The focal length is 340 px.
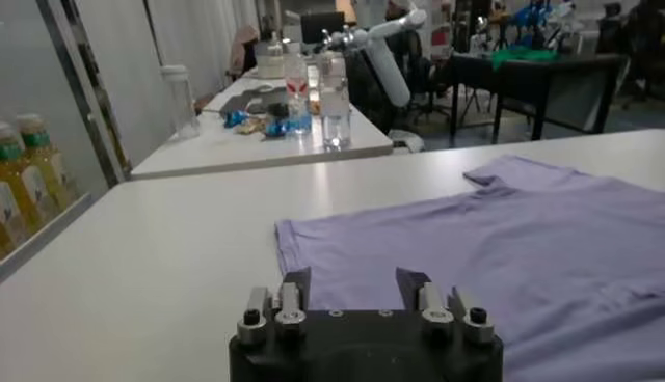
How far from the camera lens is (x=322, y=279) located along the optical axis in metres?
0.374

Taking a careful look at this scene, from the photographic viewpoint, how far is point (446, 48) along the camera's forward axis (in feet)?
16.388

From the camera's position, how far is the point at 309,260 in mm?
408

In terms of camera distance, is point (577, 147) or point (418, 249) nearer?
point (418, 249)

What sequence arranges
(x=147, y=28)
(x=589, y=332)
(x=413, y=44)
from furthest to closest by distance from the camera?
(x=413, y=44) > (x=147, y=28) > (x=589, y=332)

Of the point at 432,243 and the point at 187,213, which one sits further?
the point at 187,213

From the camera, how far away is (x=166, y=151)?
873mm

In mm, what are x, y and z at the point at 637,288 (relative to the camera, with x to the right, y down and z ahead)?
(289, 87, 322)

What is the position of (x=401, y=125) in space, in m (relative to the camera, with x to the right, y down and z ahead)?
(0.769, -0.797, 3.834)

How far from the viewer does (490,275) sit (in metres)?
0.360

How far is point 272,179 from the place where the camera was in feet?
2.114

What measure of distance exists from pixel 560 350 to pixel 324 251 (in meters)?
0.250

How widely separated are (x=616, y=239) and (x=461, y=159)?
0.307 m

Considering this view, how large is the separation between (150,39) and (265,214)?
2842 mm

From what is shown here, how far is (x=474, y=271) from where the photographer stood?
0.370 metres

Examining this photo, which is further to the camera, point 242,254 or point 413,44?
point 413,44

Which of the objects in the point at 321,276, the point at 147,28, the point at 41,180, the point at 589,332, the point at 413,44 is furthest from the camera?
the point at 413,44

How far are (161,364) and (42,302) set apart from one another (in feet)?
0.629

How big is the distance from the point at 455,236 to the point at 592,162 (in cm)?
37.4

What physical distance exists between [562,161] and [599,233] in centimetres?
25.3

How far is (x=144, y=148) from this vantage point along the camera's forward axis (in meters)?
2.404

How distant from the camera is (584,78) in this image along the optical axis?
2326 mm

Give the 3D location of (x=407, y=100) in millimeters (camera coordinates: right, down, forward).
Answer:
(516, -663, 2358)
